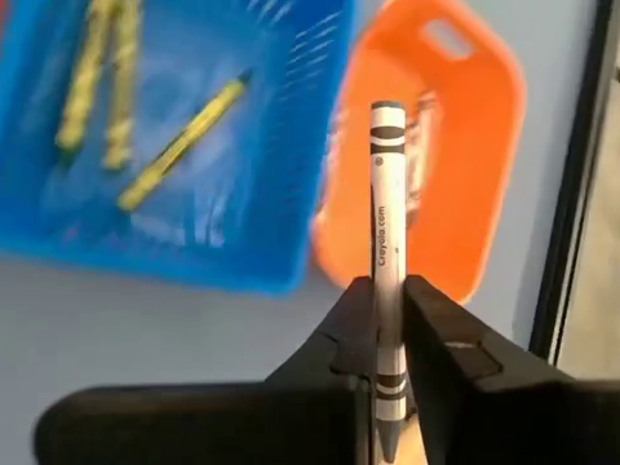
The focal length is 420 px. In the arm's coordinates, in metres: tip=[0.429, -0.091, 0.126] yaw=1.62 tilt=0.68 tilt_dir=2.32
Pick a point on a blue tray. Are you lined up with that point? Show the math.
Blue tray: pixel (213, 233)
Going straight down, the gripper lands at: (280, 287)
Gap right in the picture ≈ -0.014 m
Gap up in the picture ≈ 0.024 m
Picture right, in the arm's axes = (cos(yaw), sin(yaw)) = (cos(1.62), sin(1.62)) = (-0.049, 0.999)
Picture up, in the arm's axes = (-sin(yaw), cos(yaw)) = (-0.999, -0.049)
Move = gap right · picture right + gap up · picture up = -0.014 · (-0.049, 0.999) + 0.024 · (-0.999, -0.049) = (-0.023, -0.015) m
New position = tip + move = (0.429, -0.091) + (-0.023, -0.015) = (0.406, -0.106) m
Distance to move = √((-0.023)² + (-0.015)²) = 0.027 m
Lined up (within 0.02 m)? 0.027 ≥ 0.02, so no
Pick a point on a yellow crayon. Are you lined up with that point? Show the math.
Yellow crayon: pixel (206, 120)
Going straight down, the gripper lands at: (280, 287)
Gap right in the picture ≈ -0.020 m
Gap up in the picture ≈ 0.076 m
Picture right, in the arm's axes = (cos(yaw), sin(yaw)) = (cos(1.62), sin(1.62)) = (-0.049, 0.999)
Picture up, in the arm's axes = (-sin(yaw), cos(yaw)) = (-0.999, -0.049)
Move = gap right · picture right + gap up · picture up = -0.020 · (-0.049, 0.999) + 0.076 · (-0.999, -0.049) = (-0.075, -0.024) m
New position = tip + move = (0.429, -0.091) + (-0.075, -0.024) = (0.354, -0.115) m
Distance to move = √((-0.075)² + (-0.024)²) = 0.079 m
Lined up (within 0.02 m)? 0.079 ≥ 0.02, so no
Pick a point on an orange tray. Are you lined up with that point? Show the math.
Orange tray: pixel (406, 65)
Going straight down, the gripper lands at: (280, 287)
Gap right in the picture ≈ 0.100 m
Gap up in the picture ≈ 0.131 m
Picture right, in the arm's axes = (cos(yaw), sin(yaw)) = (cos(1.62), sin(1.62)) = (-0.049, 0.999)
Picture up, in the arm's axes = (-sin(yaw), cos(yaw)) = (-0.999, -0.049)
Move = gap right · picture right + gap up · picture up = 0.100 · (-0.049, 0.999) + 0.131 · (-0.999, -0.049) = (-0.136, 0.093) m
New position = tip + move = (0.429, -0.091) + (-0.136, 0.093) = (0.293, 0.002) m
Distance to move = √((-0.136)² + 0.093²) = 0.165 m
Lined up (within 0.02 m)? 0.165 ≥ 0.02, so no
